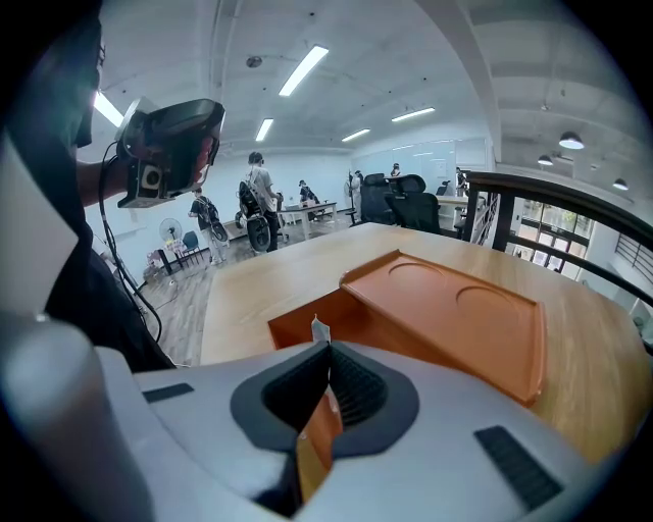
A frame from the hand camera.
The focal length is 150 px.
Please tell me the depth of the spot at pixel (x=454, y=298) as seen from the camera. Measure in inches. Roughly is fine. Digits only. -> 6
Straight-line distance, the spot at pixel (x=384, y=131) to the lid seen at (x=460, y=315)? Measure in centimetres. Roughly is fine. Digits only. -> 659
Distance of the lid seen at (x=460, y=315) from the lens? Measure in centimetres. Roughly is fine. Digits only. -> 14
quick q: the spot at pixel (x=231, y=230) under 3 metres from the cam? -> no
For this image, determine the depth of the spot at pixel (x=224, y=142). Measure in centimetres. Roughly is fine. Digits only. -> 327
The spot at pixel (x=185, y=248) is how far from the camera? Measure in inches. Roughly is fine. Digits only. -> 127
